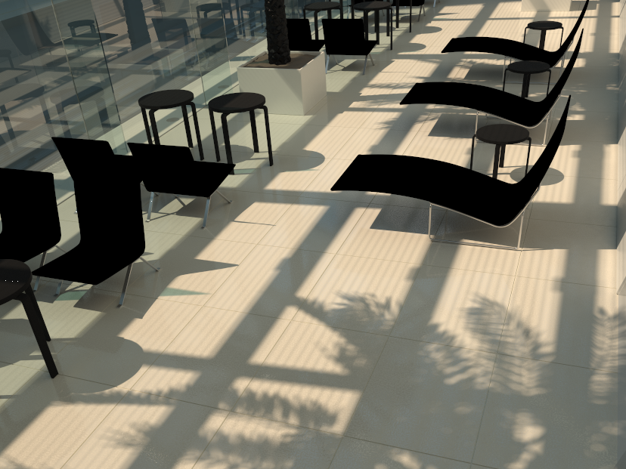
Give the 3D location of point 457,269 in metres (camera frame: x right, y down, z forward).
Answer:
(1.29, 0.31, 5.90)

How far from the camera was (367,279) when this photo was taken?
230 inches

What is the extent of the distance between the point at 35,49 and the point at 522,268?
17.9ft

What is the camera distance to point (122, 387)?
472cm

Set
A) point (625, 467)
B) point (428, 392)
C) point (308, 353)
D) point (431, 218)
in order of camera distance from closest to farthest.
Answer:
point (625, 467), point (428, 392), point (308, 353), point (431, 218)

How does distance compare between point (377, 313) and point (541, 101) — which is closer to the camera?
point (377, 313)

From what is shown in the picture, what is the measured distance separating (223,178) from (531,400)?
13.7 feet

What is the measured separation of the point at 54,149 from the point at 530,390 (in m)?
5.79

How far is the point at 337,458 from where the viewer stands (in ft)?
13.0

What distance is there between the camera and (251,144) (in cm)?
906

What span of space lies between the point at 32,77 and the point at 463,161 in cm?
487

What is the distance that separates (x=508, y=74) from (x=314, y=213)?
560 centimetres

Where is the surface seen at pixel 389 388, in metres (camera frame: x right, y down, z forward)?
(0.54, 1.08, 4.52)

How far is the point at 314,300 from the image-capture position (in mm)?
5584

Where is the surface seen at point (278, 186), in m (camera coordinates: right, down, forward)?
(-0.40, -0.54, 7.78)

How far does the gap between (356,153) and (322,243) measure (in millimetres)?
2349

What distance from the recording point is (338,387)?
4570mm

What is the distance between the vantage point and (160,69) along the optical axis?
9481 mm

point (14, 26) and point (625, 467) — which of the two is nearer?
point (625, 467)

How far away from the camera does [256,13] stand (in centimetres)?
1210

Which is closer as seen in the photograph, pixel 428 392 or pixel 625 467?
pixel 625 467

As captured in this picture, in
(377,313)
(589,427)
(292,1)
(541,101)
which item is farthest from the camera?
(292,1)

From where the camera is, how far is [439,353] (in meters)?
4.83
